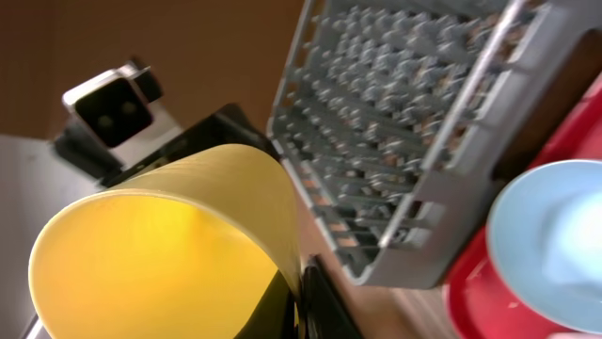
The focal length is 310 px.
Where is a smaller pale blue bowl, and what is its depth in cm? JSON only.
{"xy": [544, 224], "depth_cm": 26.4}
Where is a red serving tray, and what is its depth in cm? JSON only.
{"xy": [490, 315], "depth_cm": 30.3}
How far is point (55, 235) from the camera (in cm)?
8.7
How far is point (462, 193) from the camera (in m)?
0.306
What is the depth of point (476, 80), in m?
0.246
